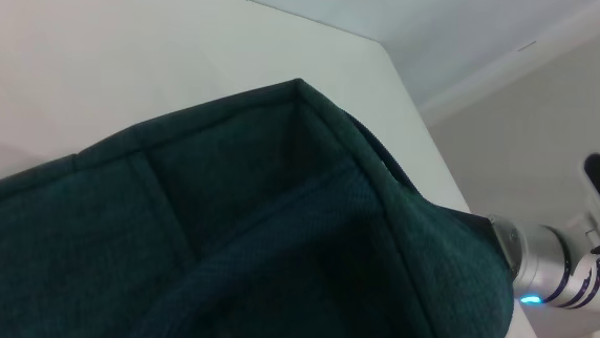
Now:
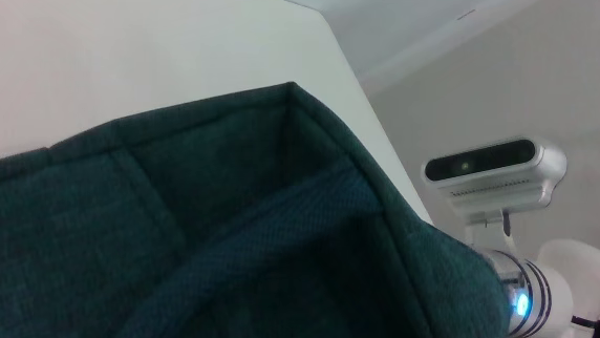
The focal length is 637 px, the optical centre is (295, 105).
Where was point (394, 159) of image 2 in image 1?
[453, 187]
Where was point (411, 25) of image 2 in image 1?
[471, 56]
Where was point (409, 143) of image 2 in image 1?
[469, 174]
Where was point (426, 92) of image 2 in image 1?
[486, 123]
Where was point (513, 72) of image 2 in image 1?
[576, 104]
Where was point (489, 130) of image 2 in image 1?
[551, 163]
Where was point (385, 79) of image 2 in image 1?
[444, 109]
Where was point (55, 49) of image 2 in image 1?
[144, 75]
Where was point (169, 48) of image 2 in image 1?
[241, 76]
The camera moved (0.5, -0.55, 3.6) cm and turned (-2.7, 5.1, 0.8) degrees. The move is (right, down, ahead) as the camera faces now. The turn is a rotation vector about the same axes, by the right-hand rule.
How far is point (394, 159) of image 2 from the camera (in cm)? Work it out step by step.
Match in image 1: (453, 187)
Lens distortion: small
With the camera's turn undone = (453, 187) rotated by (2.7, -5.1, -0.8) degrees = (394, 154)
Shift in y = 154 - 159 = -5 px, too small to triangulate
Estimated depth ≈ 91.8 cm
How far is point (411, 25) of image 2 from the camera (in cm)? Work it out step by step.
Match in image 1: (471, 56)
Lens distortion: small
With the camera's turn undone = (471, 56) rotated by (2.7, -5.1, -0.8) degrees = (411, 25)
Shift in x = 411 - 411 = 0 px, too small to triangulate
Estimated depth ≈ 121.5 cm
